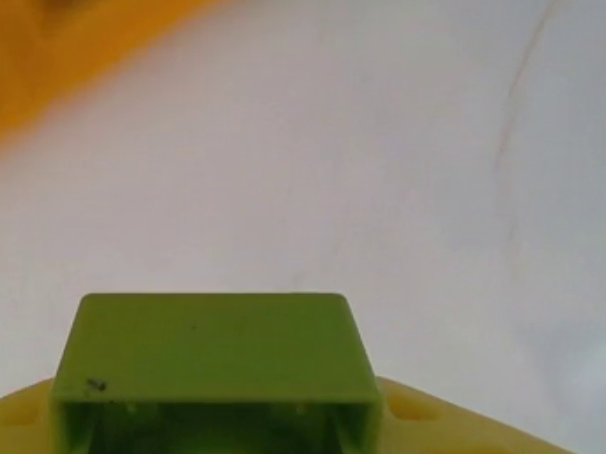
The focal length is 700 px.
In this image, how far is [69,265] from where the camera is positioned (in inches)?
10.20

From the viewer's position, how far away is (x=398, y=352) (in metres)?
0.296

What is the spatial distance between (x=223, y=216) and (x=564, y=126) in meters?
0.167

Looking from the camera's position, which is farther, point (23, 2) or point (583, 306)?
point (583, 306)

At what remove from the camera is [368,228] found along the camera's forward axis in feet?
0.980

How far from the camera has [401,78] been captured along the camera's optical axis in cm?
31.2

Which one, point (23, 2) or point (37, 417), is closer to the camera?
point (37, 417)

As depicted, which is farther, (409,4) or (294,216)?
(409,4)

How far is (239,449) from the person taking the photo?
76 millimetres

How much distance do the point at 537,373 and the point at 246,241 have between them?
13.7cm

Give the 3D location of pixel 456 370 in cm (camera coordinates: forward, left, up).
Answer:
(30.3, -6.2, -5.8)

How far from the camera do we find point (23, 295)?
253 mm

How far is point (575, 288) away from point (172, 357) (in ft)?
0.927

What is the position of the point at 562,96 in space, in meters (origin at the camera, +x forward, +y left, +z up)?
(0.337, -0.119, 0.061)

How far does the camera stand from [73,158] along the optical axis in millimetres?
264

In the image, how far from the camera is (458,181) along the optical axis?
1.031 feet

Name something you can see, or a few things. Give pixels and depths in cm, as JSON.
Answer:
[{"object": "lime green brick", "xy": [214, 373], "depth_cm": 7.4}]
